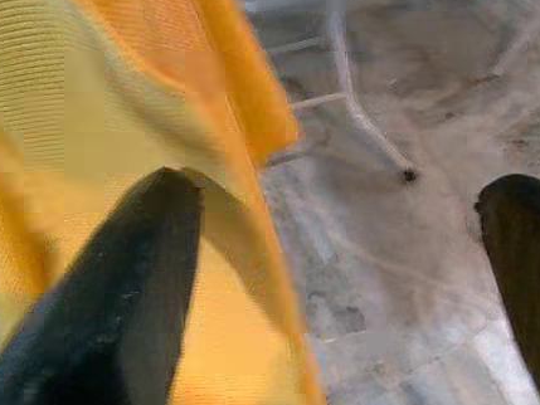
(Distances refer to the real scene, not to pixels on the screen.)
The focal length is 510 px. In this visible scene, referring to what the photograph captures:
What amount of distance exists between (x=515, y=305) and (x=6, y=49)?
10.1cm

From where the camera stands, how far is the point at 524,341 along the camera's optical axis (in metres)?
0.083

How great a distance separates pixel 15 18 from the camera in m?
0.089

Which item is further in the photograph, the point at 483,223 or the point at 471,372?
the point at 471,372

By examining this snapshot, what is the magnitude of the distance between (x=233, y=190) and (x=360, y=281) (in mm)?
928

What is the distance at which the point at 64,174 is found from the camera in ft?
0.347

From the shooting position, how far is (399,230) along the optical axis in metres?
1.050

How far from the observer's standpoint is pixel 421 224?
1052 mm

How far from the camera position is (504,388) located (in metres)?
0.853

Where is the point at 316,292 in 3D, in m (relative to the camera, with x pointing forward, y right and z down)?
(0.993, 0.091, 0.175)

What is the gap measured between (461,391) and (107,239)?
917 mm

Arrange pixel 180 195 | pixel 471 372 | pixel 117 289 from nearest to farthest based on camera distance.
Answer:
pixel 117 289, pixel 180 195, pixel 471 372

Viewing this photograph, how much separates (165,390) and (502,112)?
51.79 inches

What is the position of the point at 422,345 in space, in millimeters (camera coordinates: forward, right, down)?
(909, 275, 258)

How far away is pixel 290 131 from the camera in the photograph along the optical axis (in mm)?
147

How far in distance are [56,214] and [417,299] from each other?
0.925 m

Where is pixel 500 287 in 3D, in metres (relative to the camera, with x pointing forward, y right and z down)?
(0.091, 0.042, 0.016)

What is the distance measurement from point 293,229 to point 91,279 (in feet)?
3.361

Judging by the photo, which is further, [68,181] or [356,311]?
[356,311]

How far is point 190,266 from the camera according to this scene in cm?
9.1

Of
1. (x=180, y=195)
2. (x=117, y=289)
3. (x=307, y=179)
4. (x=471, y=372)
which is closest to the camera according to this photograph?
(x=117, y=289)

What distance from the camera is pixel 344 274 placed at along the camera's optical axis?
39.70 inches

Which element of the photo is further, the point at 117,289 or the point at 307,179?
the point at 307,179
